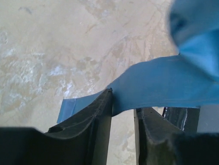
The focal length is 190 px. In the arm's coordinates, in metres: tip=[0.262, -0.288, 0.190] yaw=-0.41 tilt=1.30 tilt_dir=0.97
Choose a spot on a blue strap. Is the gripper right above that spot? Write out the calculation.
Blue strap: pixel (163, 83)
Where the gripper would land: (122, 94)
Error right in the picture ≈ 0.000 m
Error up in the picture ≈ -0.003 m
Picture right, in the arm's axes = (cos(yaw), sin(yaw)) = (cos(-0.41), sin(-0.41)) = (0.917, -0.399)
Picture up, in the arm's axes = (-sin(yaw), cos(yaw)) = (0.399, 0.917)
Move = error right × picture right + error up × picture up = 0.000 × (0.917, -0.399) + (-0.003) × (0.399, 0.917) = (-0.001, -0.003) m
Target = tip + move = (0.262, -0.288) + (-0.001, -0.003) = (0.261, -0.291) m
Distance to move = √((-0.001)² + (-0.003)²) = 0.003 m
Lined up (within 0.02 m)? 0.003 < 0.02, so yes
